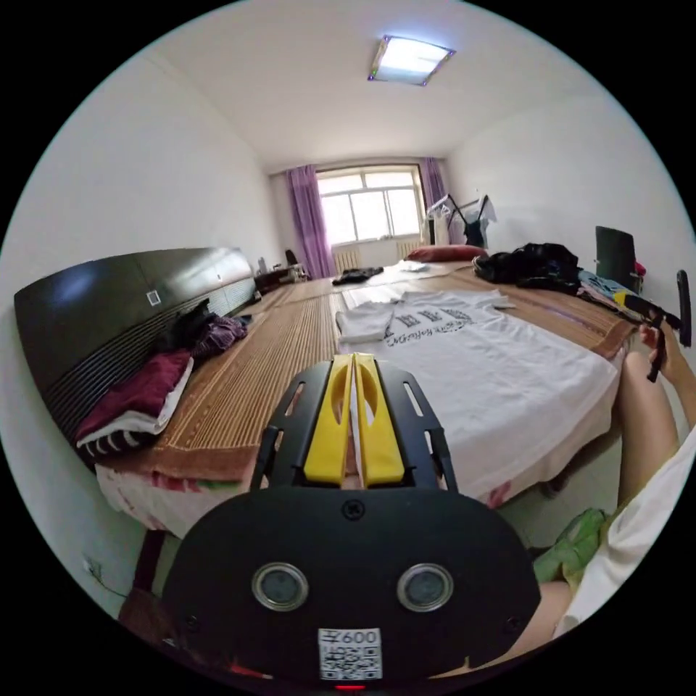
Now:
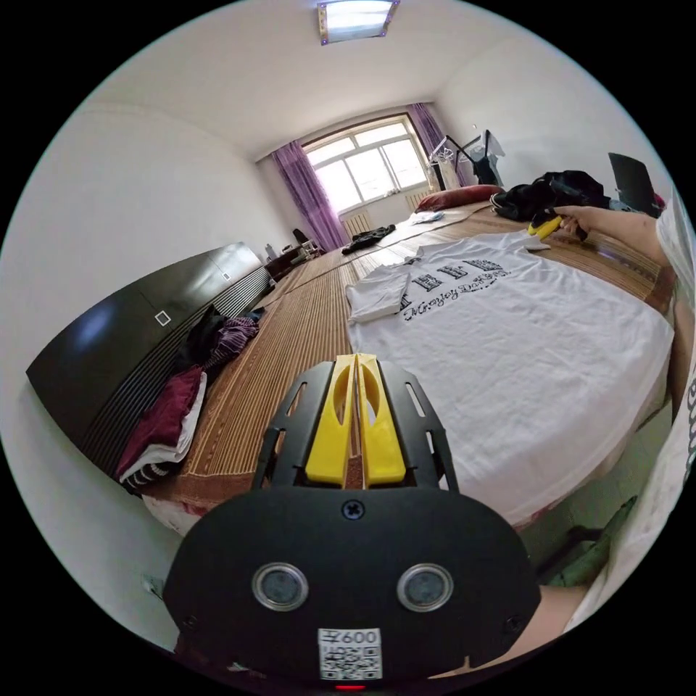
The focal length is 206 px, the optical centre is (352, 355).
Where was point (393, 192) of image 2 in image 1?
[386, 237]
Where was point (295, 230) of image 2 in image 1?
[288, 251]
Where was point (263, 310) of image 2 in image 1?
[250, 317]
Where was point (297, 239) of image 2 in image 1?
[288, 260]
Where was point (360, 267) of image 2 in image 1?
[349, 298]
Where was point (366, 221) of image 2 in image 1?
[356, 259]
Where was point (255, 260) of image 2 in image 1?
[247, 269]
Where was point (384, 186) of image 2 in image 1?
[379, 230]
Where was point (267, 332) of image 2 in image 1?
[255, 337]
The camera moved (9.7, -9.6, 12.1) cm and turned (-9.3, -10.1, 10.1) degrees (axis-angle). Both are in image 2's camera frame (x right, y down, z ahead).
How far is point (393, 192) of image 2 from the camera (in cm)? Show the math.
Same point in image 1: (386, 237)
Lens distortion: too large to triangulate
Estimated depth ≈ 520.1 cm
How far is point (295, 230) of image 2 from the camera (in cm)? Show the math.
Same point in image 1: (288, 251)
Lens distortion: too large to triangulate
Estimated depth ≈ 559.8 cm
